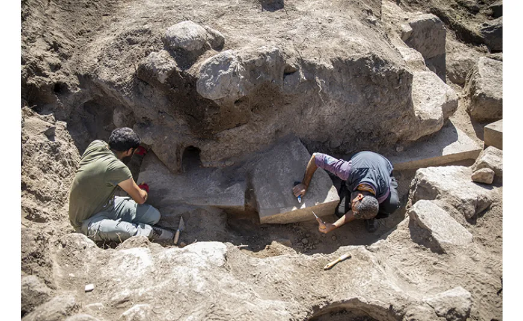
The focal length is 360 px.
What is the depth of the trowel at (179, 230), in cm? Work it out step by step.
Edges: (182, 216), (174, 243)
Real size ≈ 26.9 cm
Size in pixels = √((182 − 174)² + (243 − 216)²) = 28 px
Depth = focal length × real size ÷ size in pixels = 360 × 26.9 ÷ 28 = 345.9 cm
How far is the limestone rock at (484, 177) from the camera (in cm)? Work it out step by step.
Edges: (471, 176), (494, 176)
Real size ≈ 21.1 cm
Size in pixels = 494 − 471 = 23 px
Depth = focal length × real size ÷ size in pixels = 360 × 21.1 ÷ 23 = 330.3 cm
